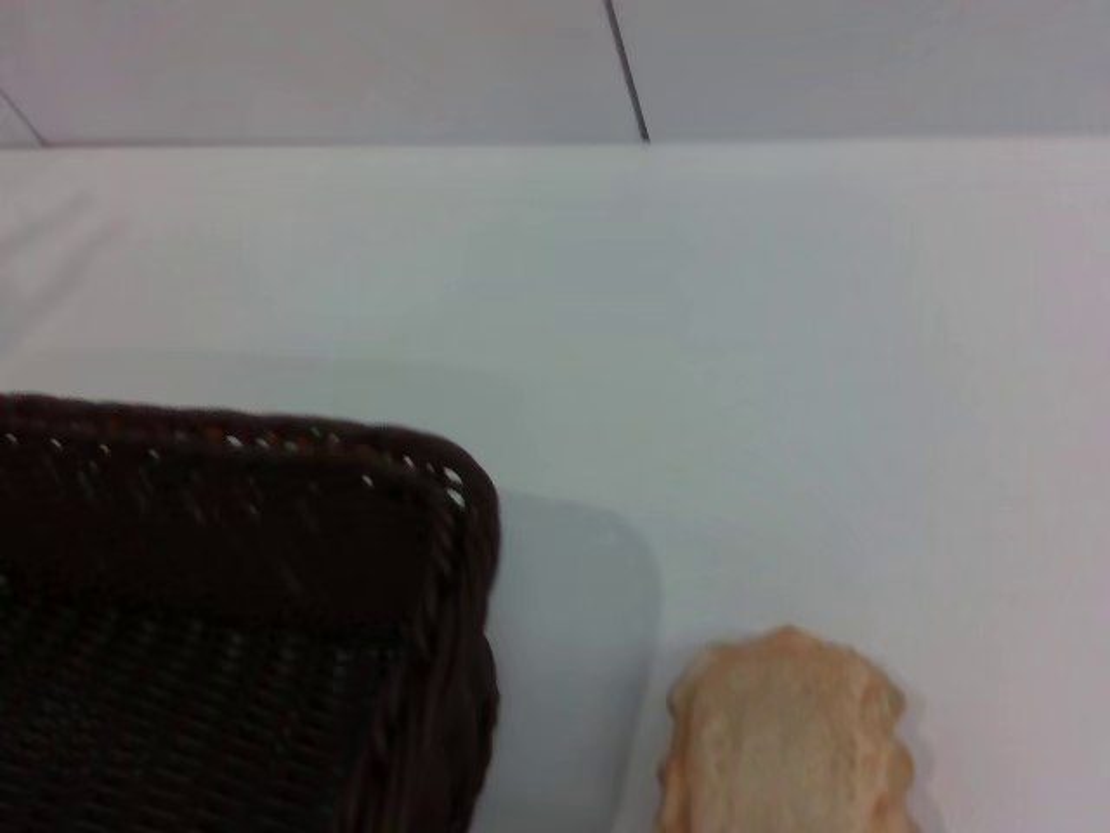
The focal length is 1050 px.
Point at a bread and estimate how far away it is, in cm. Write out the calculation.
Location: (783, 736)
Endpoints: (670, 728), (897, 728)
Apparent span = 897 − 670 = 227 px
Real span ≈ 5.8 cm
Distance from the camera = focal length × real span ÷ apparent span = 1050 × 5.8 ÷ 227 = 26.8 cm
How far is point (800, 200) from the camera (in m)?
0.445
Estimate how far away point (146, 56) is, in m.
0.555
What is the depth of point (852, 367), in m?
0.383
